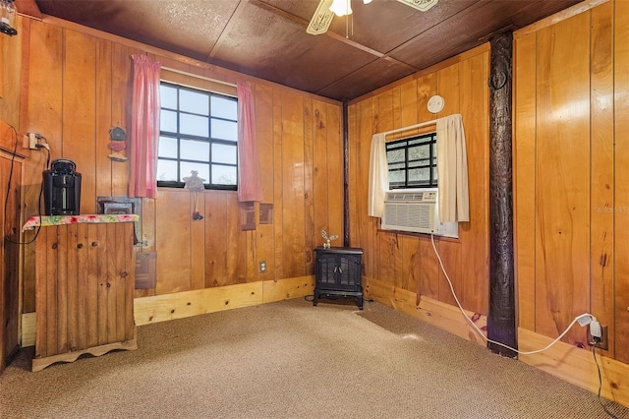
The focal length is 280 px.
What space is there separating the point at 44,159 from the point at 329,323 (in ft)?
8.97

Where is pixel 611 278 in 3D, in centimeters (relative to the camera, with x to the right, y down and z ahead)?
(183, 43, 172)

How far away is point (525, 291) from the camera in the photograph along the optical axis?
210cm

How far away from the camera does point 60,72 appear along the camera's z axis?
2250 millimetres

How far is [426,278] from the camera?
9.16 feet

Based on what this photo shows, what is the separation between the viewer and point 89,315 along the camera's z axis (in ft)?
6.46

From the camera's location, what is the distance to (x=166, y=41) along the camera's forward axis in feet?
8.17

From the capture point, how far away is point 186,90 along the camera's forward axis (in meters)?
2.81

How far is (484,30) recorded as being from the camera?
87.6 inches

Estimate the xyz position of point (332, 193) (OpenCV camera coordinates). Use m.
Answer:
(0.24, -0.22, 3.73)

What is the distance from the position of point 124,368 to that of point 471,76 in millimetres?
3488

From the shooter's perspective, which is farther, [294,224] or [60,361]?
[294,224]

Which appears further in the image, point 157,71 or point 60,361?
point 157,71

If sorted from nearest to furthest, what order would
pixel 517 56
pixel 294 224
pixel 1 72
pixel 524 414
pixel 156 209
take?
pixel 524 414 < pixel 1 72 < pixel 517 56 < pixel 156 209 < pixel 294 224

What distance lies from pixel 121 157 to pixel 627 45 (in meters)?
3.65

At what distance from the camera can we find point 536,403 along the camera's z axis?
1600 mm

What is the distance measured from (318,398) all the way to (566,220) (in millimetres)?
1989

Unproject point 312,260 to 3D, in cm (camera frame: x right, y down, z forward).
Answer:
(-3, 64, 354)

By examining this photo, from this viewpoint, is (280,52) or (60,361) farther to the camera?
(280,52)

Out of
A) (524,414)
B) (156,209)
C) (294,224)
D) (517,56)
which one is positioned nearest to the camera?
(524,414)

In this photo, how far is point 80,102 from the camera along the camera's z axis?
7.61 feet

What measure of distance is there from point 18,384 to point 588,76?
401 cm

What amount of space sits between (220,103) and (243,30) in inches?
34.6
